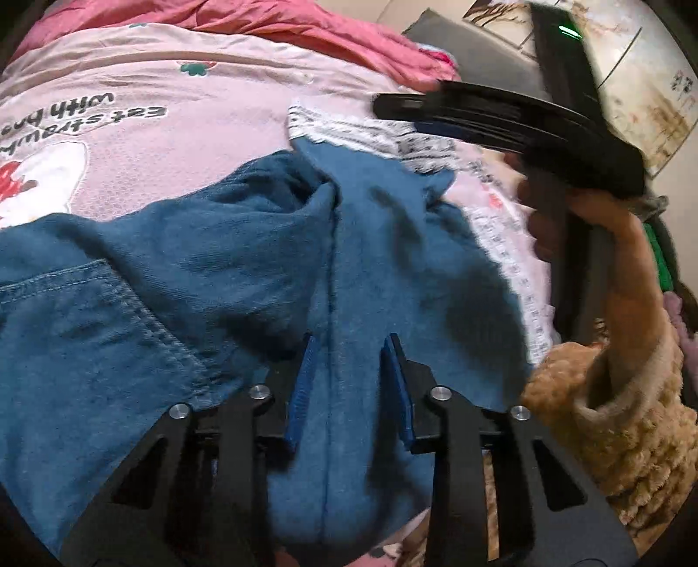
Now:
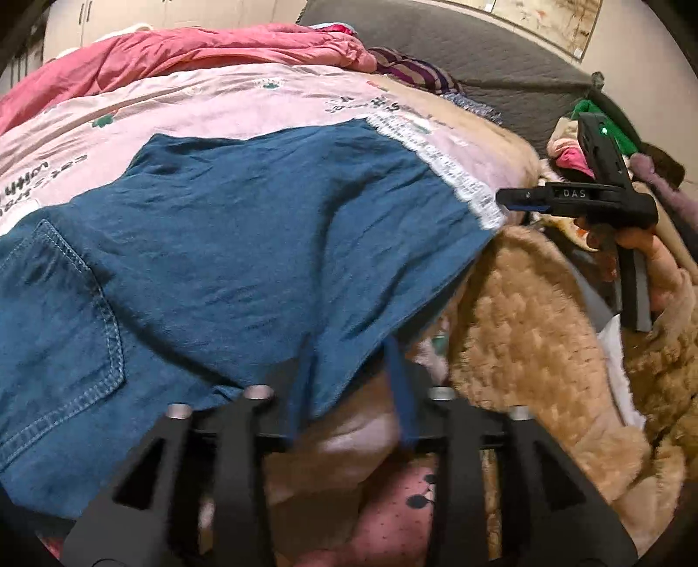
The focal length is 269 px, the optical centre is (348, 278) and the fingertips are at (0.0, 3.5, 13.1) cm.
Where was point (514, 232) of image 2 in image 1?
[561, 348]
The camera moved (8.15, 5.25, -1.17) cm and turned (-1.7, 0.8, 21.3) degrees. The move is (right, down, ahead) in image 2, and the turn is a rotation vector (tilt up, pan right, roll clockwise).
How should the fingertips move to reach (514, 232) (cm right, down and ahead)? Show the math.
Match in image 1: (561, 348)
Lens distortion: too large to triangulate
Estimated depth: about 26.4 cm
Right of the camera: about 19.1 cm
Down from the camera: about -5.2 cm
Offset = (right, down, depth) - fingertips = (19.1, -5.2, 26.4) - (0.0, 3.5, 13.1) = (19.1, -8.7, 13.3) cm
Between the fingers? no
